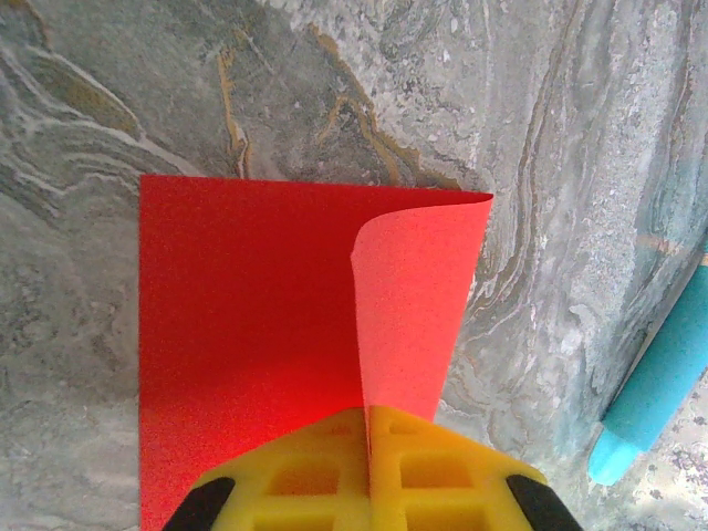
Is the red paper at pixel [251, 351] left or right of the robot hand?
Left, judging by the image.

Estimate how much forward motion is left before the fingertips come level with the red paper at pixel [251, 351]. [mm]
Approximately 9 millimetres.

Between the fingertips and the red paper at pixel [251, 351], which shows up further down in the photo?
In the photo, the fingertips appear further down.

